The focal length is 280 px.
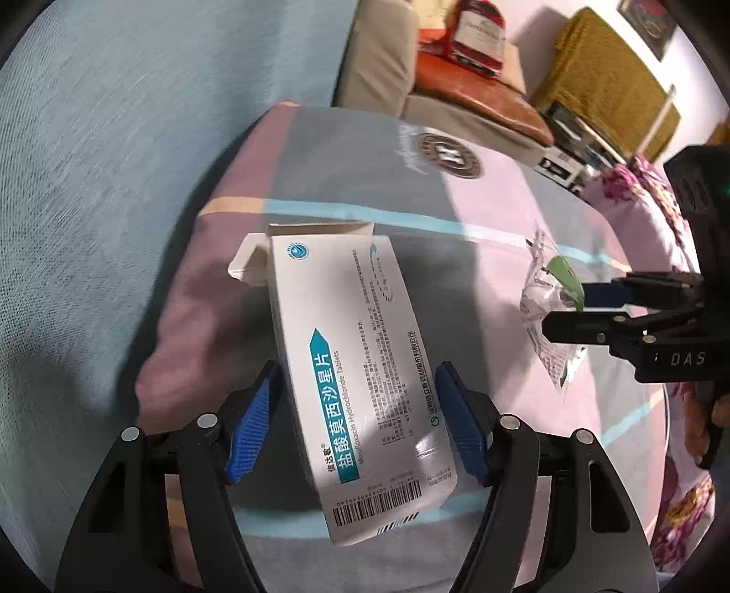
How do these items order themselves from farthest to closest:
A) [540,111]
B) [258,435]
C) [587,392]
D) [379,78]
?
1. [540,111]
2. [379,78]
3. [587,392]
4. [258,435]

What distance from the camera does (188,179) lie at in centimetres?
22.6

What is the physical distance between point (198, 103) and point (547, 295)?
324mm

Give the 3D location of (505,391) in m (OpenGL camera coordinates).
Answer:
(0.100, -0.063, -0.162)

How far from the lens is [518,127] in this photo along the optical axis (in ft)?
2.588

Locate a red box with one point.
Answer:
(478, 27)

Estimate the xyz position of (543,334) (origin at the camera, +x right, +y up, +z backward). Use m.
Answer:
(0.108, -0.022, -0.135)

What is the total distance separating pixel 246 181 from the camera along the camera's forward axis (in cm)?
19.3

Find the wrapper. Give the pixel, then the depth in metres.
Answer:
(539, 282), 0.137 metres

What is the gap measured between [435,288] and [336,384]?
0.113 metres

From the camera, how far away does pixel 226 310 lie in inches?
5.76

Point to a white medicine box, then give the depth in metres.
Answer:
[355,365], 0.104 metres

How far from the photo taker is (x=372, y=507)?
81 millimetres

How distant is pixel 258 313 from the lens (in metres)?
0.150

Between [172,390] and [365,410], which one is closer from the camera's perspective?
[365,410]

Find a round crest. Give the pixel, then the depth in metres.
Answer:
[449, 154], 0.276 metres

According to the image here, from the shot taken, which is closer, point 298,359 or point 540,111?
point 298,359

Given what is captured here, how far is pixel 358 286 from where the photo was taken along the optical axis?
12.2 cm

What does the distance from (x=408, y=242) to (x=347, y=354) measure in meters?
0.118

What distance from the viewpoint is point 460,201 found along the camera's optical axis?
0.781 feet

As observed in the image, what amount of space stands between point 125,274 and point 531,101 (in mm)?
1836

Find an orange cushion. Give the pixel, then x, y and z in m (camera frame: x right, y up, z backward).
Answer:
[473,91], at (0.420, 0.742, -0.742)
